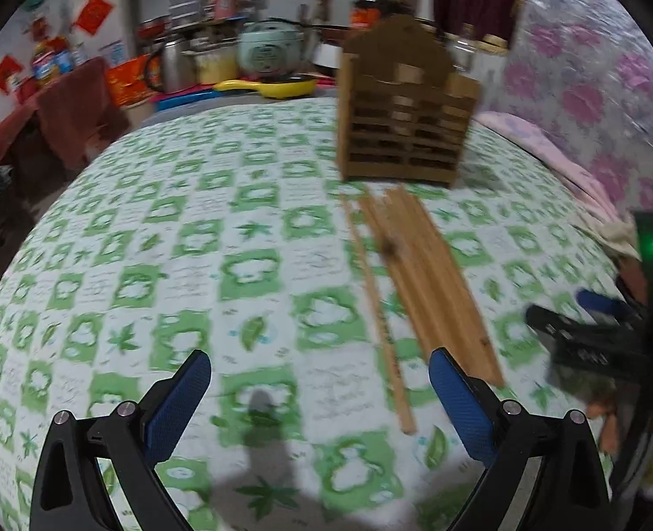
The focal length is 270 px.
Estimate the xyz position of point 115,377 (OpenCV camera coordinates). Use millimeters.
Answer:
(-133, 69, 120)

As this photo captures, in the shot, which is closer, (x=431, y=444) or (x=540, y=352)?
(x=431, y=444)

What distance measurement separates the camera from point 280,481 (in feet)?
0.324

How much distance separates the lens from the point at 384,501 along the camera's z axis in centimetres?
9.3

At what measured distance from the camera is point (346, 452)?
0.112m

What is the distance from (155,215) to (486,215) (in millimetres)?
351

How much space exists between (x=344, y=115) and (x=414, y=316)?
0.661 feet

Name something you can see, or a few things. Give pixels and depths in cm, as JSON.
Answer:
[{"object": "slatted wooden holder", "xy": [404, 131], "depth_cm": 24.5}, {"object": "green-patterned tablecloth", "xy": [145, 241], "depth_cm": 20.3}]

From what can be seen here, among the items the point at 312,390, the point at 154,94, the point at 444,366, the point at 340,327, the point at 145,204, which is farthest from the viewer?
the point at 154,94

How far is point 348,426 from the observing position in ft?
0.401

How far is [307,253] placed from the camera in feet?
0.667

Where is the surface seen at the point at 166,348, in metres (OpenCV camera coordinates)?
(-0.100, 0.051, 0.140)

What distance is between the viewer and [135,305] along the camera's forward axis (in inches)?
6.23

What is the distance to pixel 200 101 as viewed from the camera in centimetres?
59.6

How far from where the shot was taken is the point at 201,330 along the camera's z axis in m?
0.153

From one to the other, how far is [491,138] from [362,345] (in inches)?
22.67

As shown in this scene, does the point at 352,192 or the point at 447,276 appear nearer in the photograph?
the point at 447,276

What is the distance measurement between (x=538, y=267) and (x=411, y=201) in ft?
0.502
